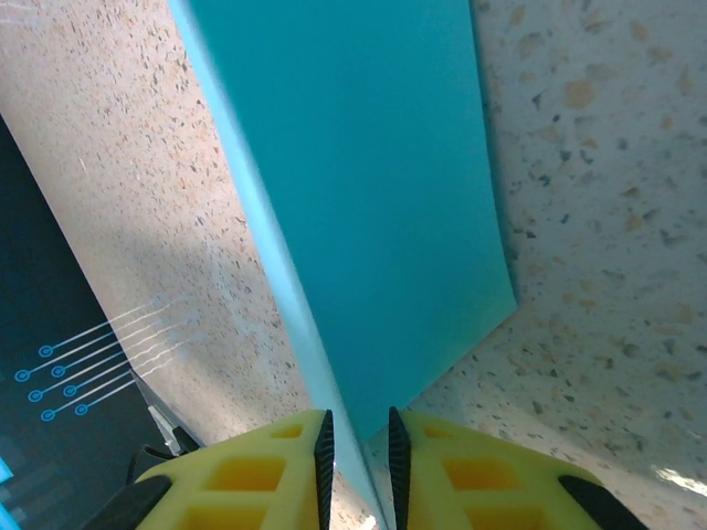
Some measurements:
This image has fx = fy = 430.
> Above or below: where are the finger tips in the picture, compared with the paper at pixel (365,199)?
below
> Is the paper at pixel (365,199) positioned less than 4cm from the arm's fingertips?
no
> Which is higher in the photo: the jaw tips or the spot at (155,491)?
the jaw tips
